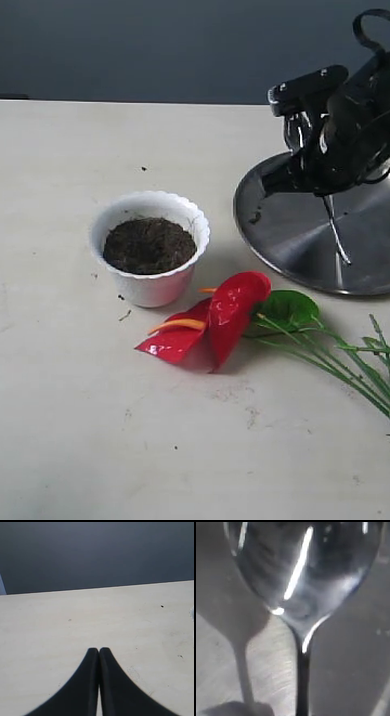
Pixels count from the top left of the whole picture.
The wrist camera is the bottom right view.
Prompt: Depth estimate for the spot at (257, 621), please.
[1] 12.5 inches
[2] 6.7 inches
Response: 2

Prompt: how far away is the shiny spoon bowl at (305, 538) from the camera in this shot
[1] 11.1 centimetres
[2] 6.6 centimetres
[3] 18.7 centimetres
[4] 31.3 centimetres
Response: 1

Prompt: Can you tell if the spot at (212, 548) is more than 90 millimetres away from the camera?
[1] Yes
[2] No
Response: 1

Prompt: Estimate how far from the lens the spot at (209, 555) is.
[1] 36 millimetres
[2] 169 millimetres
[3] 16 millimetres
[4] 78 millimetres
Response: 2

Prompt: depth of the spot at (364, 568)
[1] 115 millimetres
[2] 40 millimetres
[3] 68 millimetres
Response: 1

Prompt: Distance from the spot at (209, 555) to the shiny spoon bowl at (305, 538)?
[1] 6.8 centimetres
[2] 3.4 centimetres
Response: 1

